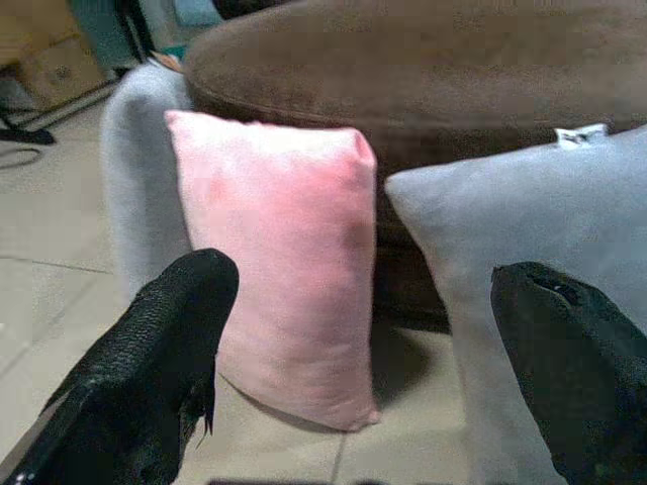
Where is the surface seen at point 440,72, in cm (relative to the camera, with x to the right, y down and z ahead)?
(10.3, -15.7, 37.6)

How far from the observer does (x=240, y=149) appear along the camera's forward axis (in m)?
0.403

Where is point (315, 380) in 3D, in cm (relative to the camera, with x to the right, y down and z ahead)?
(-1.4, 15.3, 45.9)

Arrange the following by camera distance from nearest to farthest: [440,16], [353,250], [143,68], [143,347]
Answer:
1. [143,347]
2. [353,250]
3. [440,16]
4. [143,68]

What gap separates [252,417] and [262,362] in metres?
0.150

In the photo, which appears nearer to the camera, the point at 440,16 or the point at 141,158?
the point at 440,16

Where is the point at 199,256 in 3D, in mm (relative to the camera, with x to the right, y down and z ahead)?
(-28, 3, 90)

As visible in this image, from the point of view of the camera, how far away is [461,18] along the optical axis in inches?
16.54

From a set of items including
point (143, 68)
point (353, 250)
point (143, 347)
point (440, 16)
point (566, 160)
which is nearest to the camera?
point (143, 347)

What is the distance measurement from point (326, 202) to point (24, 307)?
76.0 centimetres

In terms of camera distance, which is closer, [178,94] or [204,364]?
[204,364]

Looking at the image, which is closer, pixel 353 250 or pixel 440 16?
pixel 353 250

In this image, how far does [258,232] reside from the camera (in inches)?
15.37

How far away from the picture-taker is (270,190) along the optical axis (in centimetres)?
37.2

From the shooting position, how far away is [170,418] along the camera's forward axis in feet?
0.221

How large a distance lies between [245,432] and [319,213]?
360 millimetres

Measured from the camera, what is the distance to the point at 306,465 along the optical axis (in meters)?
0.514

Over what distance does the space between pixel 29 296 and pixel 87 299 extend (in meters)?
0.137

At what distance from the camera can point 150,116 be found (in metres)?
0.512

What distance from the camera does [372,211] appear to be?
1.221 feet

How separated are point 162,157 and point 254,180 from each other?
22.1cm

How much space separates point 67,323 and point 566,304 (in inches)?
34.15

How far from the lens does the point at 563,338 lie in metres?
0.073
